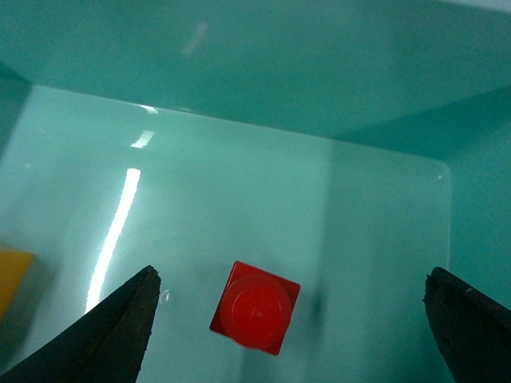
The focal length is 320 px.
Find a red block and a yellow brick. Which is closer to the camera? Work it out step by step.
Red block: at (255, 306), depth ≈ 11.9 cm
Yellow brick: at (14, 274), depth ≈ 16.5 cm
Depths: 11.9 < 16.5
Closer: red block
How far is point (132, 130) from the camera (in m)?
0.192
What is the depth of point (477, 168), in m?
0.160
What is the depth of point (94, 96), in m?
0.193
